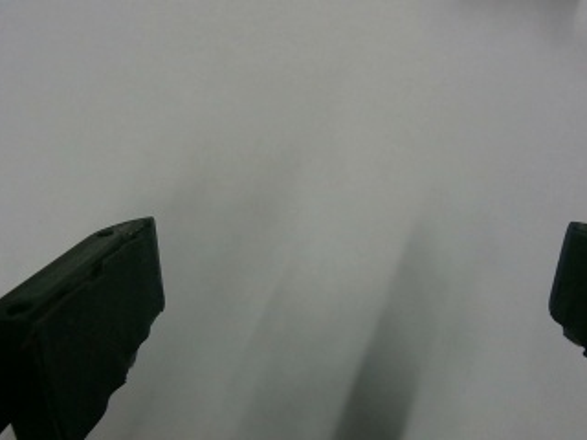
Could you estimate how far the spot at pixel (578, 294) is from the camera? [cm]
7.8 centimetres.
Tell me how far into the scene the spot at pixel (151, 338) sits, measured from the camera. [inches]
It's roughly 5.5 inches from the lens.
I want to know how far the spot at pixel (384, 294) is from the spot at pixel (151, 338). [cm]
My estimate is 8.4 centimetres.
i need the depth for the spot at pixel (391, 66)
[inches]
It's about 7.6 inches away.
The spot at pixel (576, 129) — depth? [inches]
Somewhere near 7.2 inches.
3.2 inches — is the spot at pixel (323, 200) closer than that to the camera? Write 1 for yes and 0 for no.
0
